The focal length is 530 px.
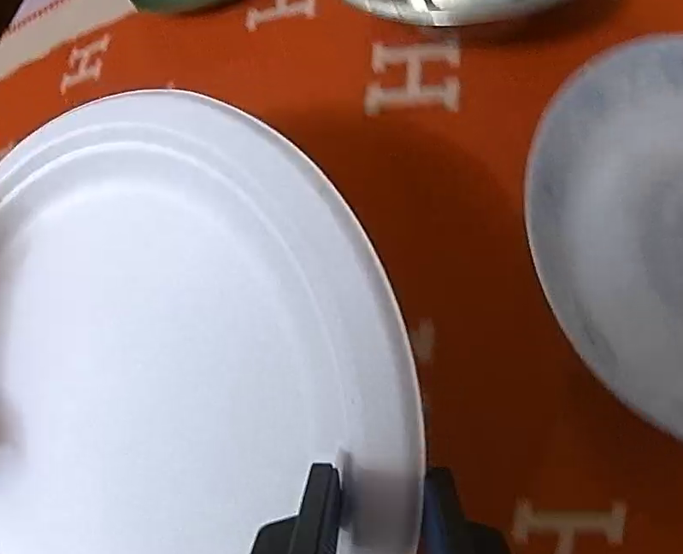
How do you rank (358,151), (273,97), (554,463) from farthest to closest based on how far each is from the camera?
(273,97)
(358,151)
(554,463)

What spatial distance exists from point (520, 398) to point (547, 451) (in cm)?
2.4

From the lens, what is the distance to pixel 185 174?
0.503 feet

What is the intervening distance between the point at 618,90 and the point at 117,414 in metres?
0.235

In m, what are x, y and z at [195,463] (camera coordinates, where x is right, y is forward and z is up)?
(-0.045, 0.147, -0.056)

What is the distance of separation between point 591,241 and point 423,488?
5.22 inches

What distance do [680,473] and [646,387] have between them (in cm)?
4.6

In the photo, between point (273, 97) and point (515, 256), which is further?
point (273, 97)

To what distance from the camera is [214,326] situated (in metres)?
0.151

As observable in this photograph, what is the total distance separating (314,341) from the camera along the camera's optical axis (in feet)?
0.441

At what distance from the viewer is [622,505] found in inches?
6.66

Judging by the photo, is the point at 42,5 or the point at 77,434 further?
the point at 42,5

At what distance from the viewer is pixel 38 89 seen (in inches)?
14.93

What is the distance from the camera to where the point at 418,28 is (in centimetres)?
25.4

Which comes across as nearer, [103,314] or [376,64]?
[103,314]

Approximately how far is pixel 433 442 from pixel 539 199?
106 millimetres

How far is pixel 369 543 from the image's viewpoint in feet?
0.370

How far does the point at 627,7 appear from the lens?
0.743ft

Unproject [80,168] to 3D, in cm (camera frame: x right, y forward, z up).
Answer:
(-9.3, 16.8, 4.1)

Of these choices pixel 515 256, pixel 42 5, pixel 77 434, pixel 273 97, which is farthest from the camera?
pixel 42 5

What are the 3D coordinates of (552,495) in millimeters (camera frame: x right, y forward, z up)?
(83, 180, -85)

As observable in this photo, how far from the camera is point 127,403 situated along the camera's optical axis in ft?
0.521
